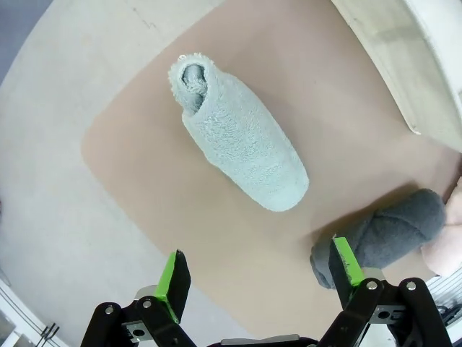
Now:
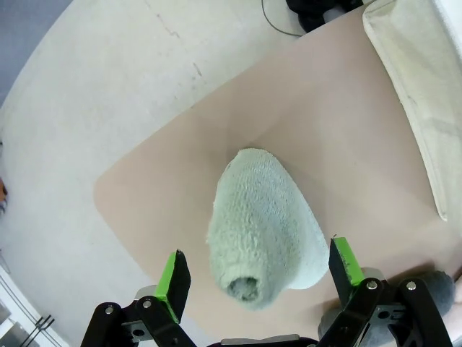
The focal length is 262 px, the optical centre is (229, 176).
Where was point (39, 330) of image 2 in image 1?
[45, 340]
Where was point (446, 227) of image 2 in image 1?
[421, 141]
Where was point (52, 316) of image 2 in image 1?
[56, 325]
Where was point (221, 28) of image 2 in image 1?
[196, 14]
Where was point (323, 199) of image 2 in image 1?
[292, 118]
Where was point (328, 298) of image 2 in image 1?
[315, 225]
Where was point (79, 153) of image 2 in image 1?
[68, 151]
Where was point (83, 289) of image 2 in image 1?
[84, 290]
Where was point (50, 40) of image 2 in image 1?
[32, 44]
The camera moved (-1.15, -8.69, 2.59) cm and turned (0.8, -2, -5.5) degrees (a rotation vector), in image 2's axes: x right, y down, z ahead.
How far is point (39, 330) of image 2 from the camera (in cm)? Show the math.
Match in image 1: (45, 340)
Lens distortion: too large to triangulate
Depth by eye ≈ 224.0 cm
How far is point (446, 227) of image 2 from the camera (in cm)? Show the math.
Match in image 1: (421, 141)
Lens distortion: too large to triangulate
Depth by eye ≈ 26.6 cm
